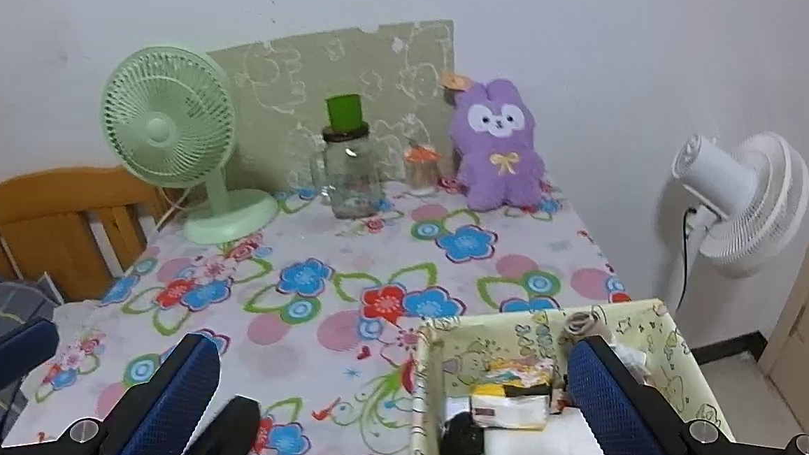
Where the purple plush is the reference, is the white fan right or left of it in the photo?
Right.

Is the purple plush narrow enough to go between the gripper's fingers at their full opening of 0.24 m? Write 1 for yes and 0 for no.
1

